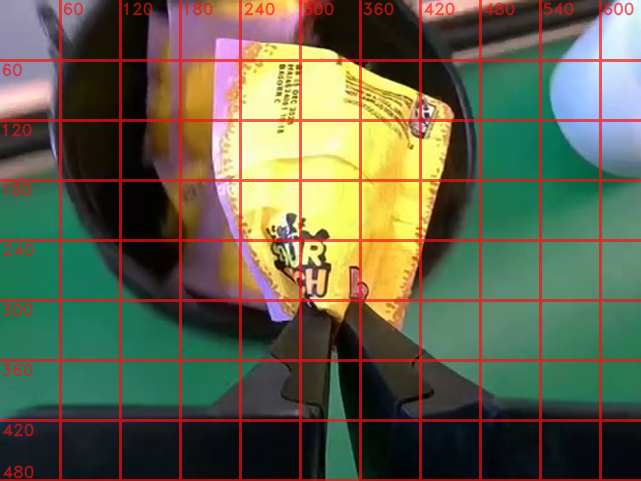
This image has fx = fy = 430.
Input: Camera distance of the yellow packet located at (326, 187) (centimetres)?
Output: 10.4 cm.
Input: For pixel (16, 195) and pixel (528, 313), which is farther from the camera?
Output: Pixel (528, 313).
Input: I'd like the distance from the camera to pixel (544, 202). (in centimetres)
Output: 30.7 cm.
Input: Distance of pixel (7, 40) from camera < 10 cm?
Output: No.
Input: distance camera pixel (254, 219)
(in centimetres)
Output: 10.5 cm.
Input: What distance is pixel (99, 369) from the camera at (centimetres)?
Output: 22.1 cm.
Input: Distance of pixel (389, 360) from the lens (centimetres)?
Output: 7.3 cm.
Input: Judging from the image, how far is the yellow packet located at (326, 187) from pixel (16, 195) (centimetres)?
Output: 21.2 cm.
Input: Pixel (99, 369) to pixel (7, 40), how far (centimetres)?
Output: 20.3 cm.
